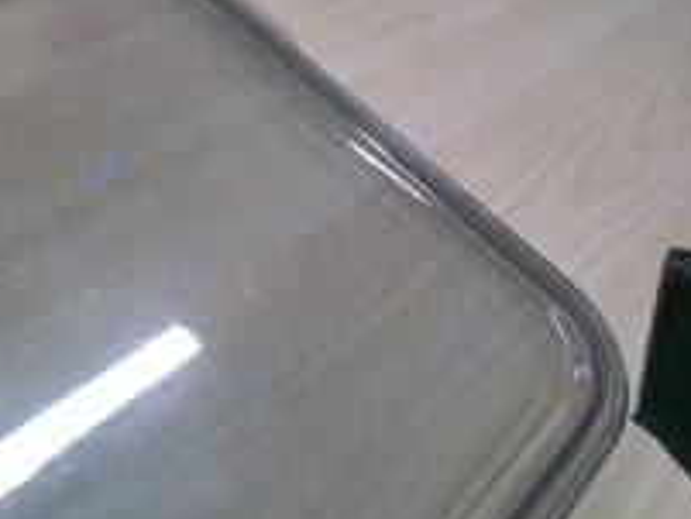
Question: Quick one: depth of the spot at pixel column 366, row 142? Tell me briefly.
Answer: From the lens, the spot at pixel column 366, row 142 is about 21.0 cm away.

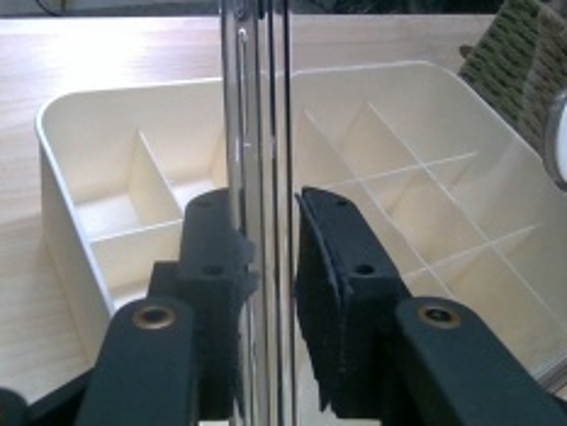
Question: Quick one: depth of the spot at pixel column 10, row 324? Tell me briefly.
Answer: From the lens, the spot at pixel column 10, row 324 is about 23.5 cm away.

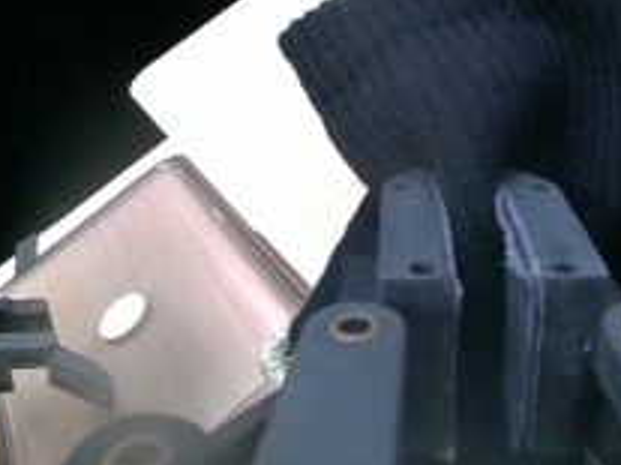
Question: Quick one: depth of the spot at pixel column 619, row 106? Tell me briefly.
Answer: From the lens, the spot at pixel column 619, row 106 is about 10.0 cm away.

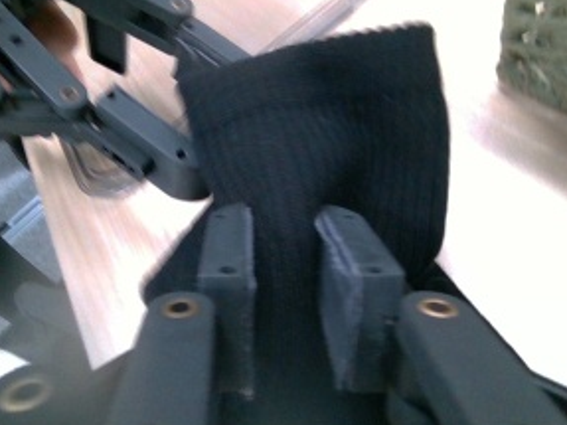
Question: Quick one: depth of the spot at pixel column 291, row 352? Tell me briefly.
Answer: From the lens, the spot at pixel column 291, row 352 is about 10.0 cm away.

